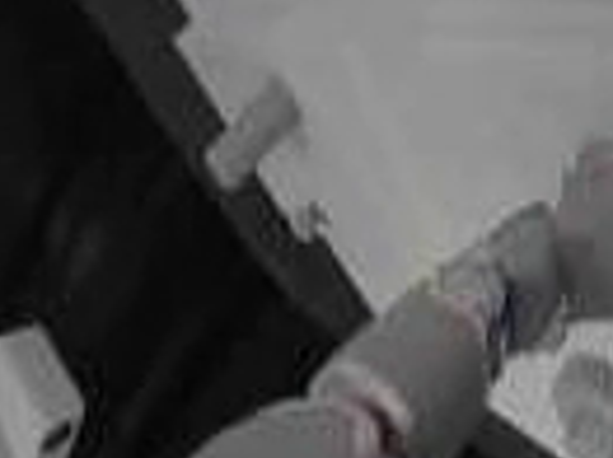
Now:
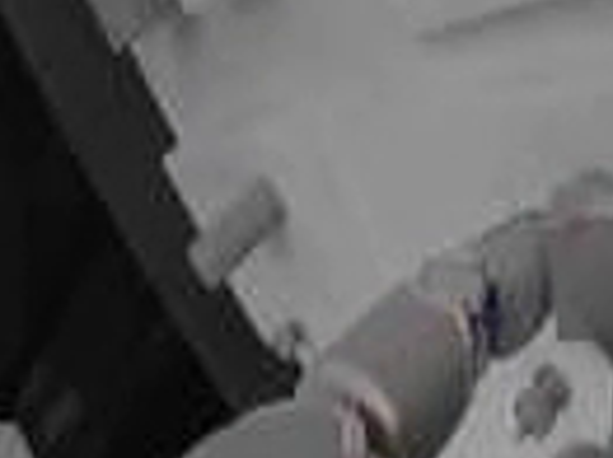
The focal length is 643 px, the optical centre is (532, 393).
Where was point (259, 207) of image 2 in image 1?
[277, 106]
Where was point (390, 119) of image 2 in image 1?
[405, 42]
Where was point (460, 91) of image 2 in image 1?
[475, 33]
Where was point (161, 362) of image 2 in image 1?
[182, 198]
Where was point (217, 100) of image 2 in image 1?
out of view
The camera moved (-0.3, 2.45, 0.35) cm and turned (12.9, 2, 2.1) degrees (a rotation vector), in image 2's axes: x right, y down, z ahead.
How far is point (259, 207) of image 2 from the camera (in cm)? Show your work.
Match in image 1: (277, 106)
Lens distortion: too large to triangulate
Depth by eye ≈ 21.1 cm
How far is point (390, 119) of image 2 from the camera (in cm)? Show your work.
Match in image 1: (405, 42)
Lens distortion: too large to triangulate
Depth by eye ≈ 17.0 cm
